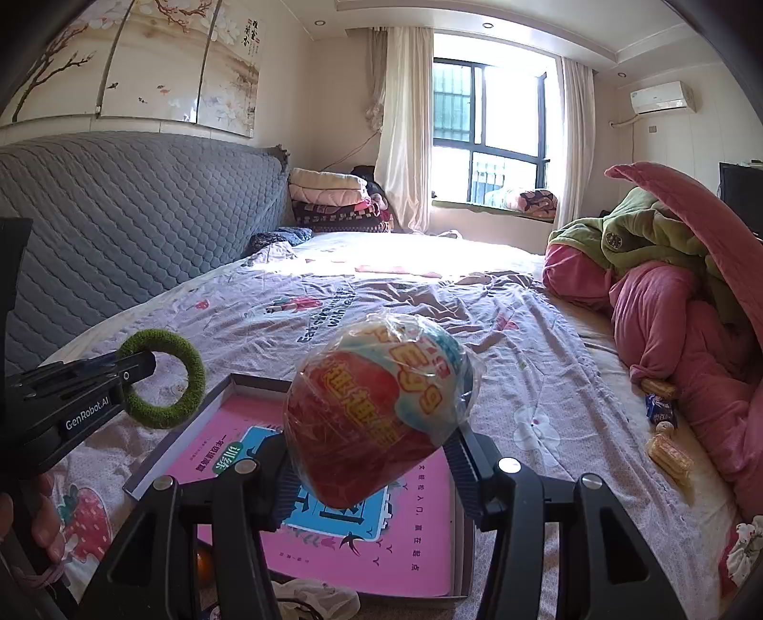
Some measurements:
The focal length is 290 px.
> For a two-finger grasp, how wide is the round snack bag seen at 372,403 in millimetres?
46 mm.
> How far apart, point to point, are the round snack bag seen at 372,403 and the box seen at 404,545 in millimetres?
185 mm.
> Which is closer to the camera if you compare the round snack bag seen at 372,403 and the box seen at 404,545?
The round snack bag.
